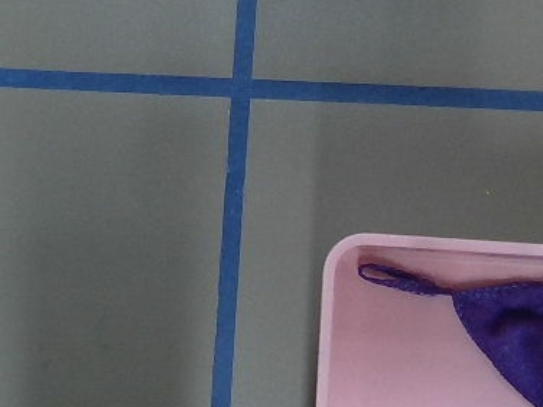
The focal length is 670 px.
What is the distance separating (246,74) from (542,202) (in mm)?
162

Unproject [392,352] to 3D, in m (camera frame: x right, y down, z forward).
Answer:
(0.060, 0.075, 0.341)

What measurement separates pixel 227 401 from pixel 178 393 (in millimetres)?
26

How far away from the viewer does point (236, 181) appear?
0.347 m

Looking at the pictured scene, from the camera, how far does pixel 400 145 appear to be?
34.8cm

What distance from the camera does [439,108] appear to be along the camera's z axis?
348 mm

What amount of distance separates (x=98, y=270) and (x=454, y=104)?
202 mm

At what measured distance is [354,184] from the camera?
347 millimetres

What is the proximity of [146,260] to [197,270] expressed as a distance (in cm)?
2.7

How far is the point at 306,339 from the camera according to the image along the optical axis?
344 millimetres

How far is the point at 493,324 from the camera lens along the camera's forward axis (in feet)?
1.095

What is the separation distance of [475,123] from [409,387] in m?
0.137

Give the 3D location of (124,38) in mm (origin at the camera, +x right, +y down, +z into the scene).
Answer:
(-78, -88, 349)

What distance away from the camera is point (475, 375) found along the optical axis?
34.1 centimetres

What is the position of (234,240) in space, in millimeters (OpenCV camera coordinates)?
(-19, 19, 346)

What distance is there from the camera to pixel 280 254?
1.135 ft

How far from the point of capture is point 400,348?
0.341 m

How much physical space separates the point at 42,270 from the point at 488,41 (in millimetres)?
259
